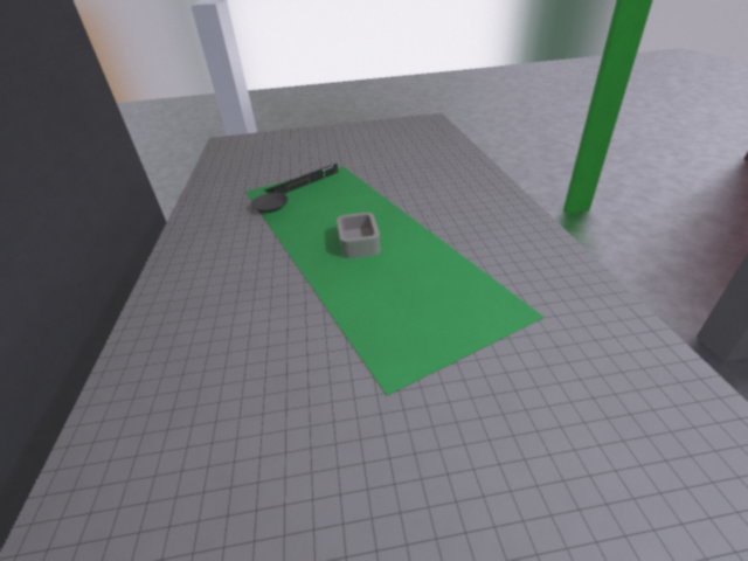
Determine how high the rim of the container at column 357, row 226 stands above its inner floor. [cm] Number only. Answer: 2.3
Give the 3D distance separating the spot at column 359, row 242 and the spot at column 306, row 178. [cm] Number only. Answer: 28.0
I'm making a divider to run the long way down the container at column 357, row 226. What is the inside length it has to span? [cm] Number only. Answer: 6.4
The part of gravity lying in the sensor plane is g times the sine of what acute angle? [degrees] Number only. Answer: 52
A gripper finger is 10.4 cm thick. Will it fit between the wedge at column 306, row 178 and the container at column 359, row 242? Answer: Yes
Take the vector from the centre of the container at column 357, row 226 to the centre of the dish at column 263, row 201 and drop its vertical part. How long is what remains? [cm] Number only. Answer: 20.8
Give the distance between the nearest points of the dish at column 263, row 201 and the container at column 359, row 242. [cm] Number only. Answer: 13.4
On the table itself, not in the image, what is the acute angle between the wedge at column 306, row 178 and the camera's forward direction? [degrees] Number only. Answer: 51
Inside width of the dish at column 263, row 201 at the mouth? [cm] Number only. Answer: 6.1
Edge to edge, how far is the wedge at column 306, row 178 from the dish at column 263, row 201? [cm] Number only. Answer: 0.7
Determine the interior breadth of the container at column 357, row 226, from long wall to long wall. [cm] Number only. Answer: 4.4
